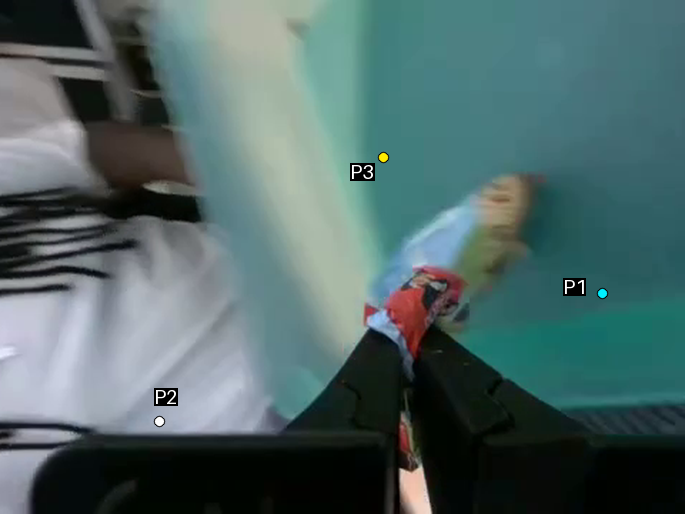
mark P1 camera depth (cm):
14.6
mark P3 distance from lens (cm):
20.2
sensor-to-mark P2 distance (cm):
49.6
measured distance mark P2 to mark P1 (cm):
47.8
